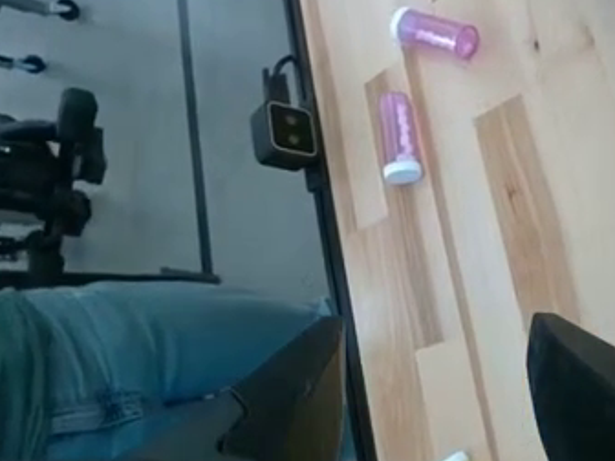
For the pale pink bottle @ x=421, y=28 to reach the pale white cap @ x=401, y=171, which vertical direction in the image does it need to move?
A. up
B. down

B

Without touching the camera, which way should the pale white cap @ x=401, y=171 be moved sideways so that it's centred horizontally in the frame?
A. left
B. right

A

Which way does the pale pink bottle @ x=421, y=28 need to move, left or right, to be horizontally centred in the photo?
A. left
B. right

A

